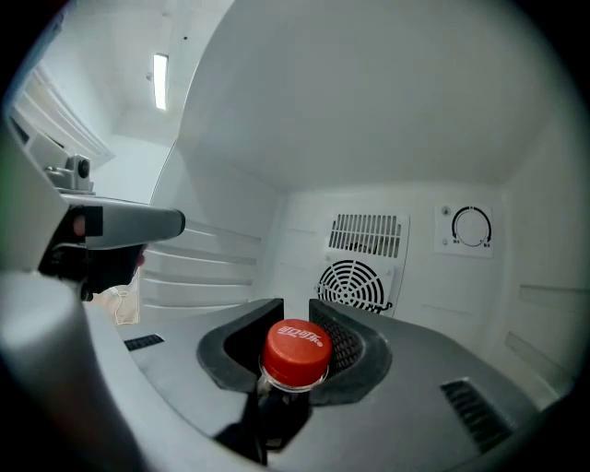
Input: How far is the point located at (355, 286) from where the picture was taken? In centimeters, please.
Output: Roughly 16.2 cm
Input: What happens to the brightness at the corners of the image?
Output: They go dark, nearly black.
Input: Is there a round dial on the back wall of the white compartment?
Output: Yes, on the right side.
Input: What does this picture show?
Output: A wide-angle view from a gripper holding a bottle with a red cap inside a white, fridge-like compartment with vents and a dial on its back wall.
Input: How much distance separates the camera from the spot at (222, 247)? In centimeters, please.
Output: Roughly 22.0 cm
